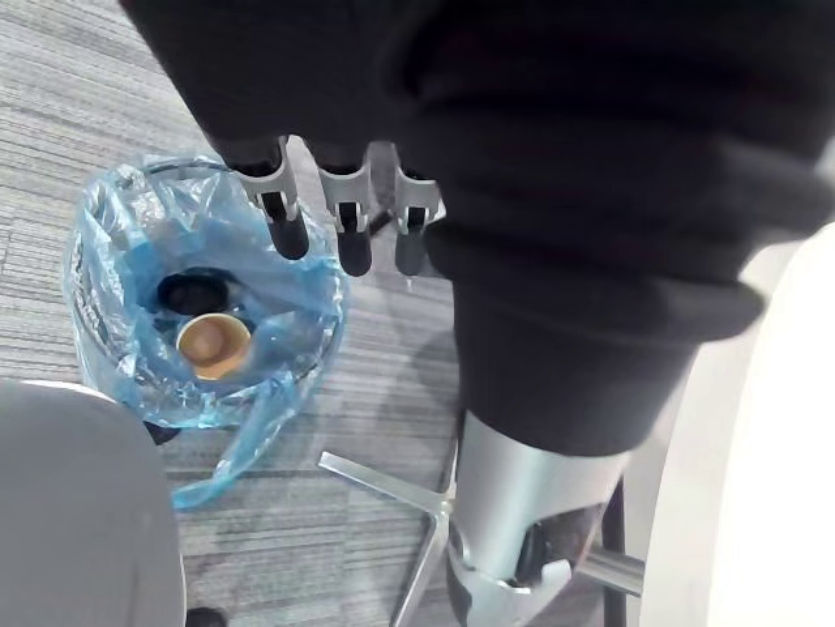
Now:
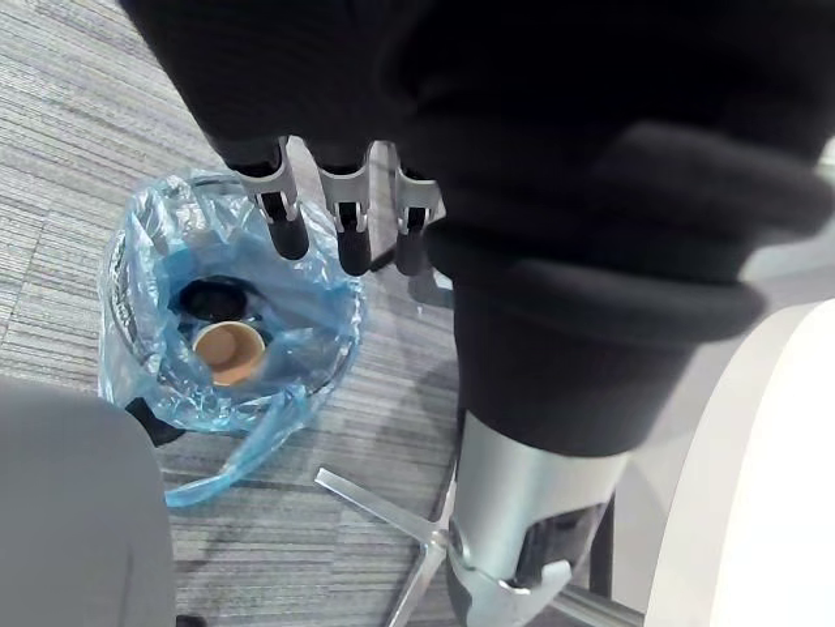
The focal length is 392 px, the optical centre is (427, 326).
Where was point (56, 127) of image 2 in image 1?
[10, 130]
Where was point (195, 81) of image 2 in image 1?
on the gripper
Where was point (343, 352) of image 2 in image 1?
[328, 332]
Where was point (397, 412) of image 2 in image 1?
[395, 388]
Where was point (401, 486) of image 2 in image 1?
[406, 462]
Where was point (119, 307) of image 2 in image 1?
[86, 309]
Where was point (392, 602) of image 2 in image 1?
[407, 574]
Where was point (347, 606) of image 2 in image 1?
[364, 582]
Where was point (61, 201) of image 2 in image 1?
[25, 207]
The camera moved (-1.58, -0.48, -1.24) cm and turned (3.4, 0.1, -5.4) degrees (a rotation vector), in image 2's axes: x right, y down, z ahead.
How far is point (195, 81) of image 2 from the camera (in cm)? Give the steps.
Match in image 1: it moves with the camera, so can't triangulate
Depth by eye ≈ 6.7 cm
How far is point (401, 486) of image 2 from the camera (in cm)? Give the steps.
Match in image 1: (406, 462)
Lens distortion: small
Corrected for the turn = (406, 462) rotated by (-3.4, -0.1, 5.4) degrees = (391, 486)
Shift in x = 391 - 401 = -10 px
Pixels from centre = 391 - 427 = -36 px
Depth = (focal length · move right - pixels from centre · move ahead) / shift = (392 · (-1.58) - (-36) · (-1.24)) / (-10) = (-619.36 - 44.64) / (-10) = -664 / (-10) = 66.4 cm
